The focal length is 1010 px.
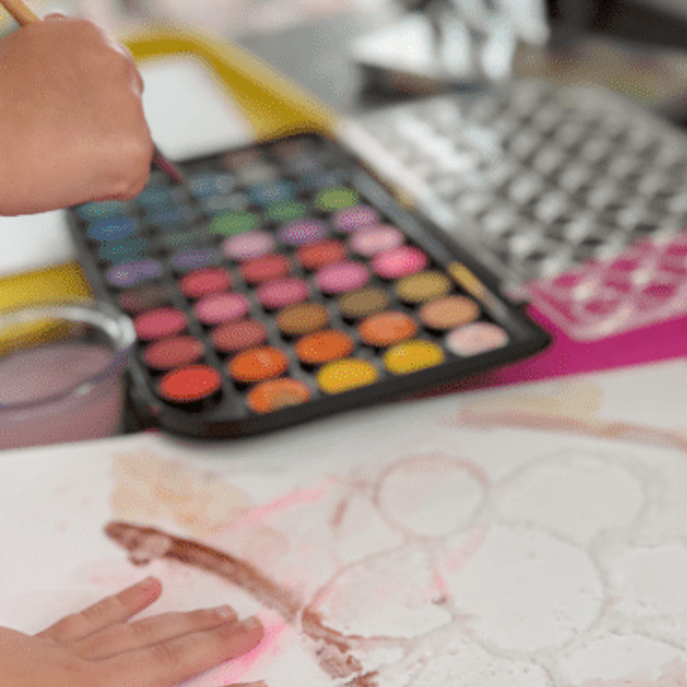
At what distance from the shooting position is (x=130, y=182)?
43cm

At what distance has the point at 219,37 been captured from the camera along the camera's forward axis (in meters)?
1.08

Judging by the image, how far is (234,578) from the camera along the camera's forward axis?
457 mm

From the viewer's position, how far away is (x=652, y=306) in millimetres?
600

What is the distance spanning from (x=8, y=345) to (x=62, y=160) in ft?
0.79

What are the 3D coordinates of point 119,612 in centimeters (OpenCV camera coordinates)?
(-10, 12, 43)

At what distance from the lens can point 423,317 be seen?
22.8 inches

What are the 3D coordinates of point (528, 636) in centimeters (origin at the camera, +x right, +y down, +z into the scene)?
(8, 12, 41)

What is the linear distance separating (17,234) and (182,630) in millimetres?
421

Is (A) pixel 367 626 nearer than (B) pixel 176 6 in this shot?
Yes

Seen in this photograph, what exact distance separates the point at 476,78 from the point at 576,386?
1.34 ft

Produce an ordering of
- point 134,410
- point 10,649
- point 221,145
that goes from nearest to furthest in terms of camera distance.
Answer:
point 10,649 < point 134,410 < point 221,145

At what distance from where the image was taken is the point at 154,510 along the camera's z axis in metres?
0.50

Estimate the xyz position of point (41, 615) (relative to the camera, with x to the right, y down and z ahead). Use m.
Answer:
(-0.13, 0.12, 0.44)

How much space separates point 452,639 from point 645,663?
0.26ft

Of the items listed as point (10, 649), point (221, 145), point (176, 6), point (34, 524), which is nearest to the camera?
point (10, 649)

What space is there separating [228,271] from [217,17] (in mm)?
687

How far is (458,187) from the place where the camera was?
745 millimetres

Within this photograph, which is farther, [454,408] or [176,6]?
[176,6]

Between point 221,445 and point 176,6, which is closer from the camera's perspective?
point 221,445

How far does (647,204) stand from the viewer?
0.70 meters

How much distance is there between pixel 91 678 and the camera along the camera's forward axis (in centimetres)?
40

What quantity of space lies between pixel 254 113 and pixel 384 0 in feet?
1.14
